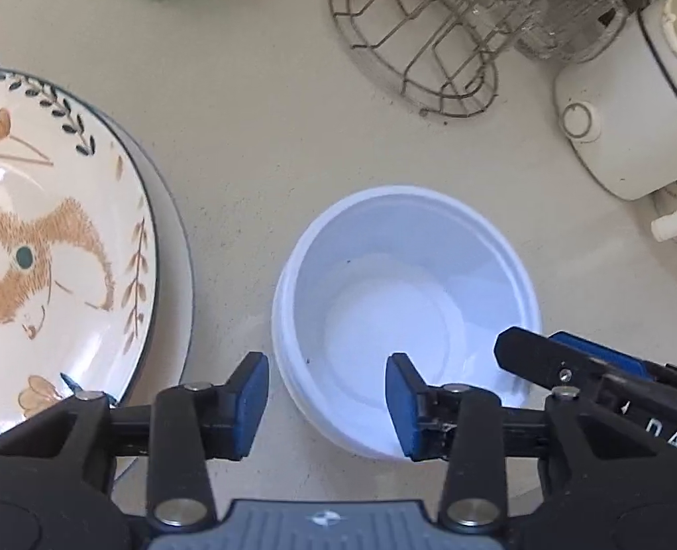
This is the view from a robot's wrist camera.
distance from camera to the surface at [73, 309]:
7.1 in.
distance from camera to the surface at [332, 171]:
11.8 in.
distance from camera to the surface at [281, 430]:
9.4 in.
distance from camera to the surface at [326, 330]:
8.4 in.
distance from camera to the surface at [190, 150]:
10.2 in.
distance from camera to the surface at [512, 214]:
14.5 in.
